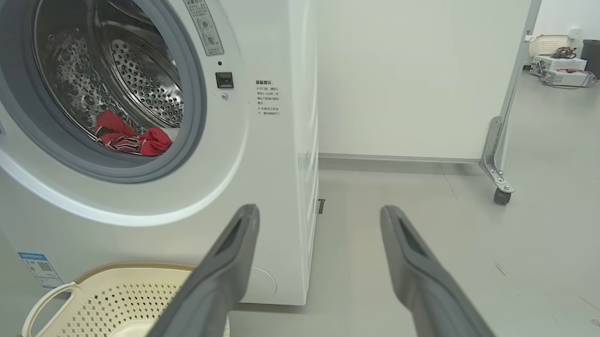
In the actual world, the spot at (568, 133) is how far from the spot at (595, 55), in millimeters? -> 1501
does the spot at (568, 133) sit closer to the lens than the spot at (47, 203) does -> No.
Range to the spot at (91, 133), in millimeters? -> 565
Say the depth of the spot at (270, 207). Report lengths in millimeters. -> 480
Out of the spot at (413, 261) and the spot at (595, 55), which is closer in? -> spot at (413, 261)
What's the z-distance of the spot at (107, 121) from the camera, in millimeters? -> 591
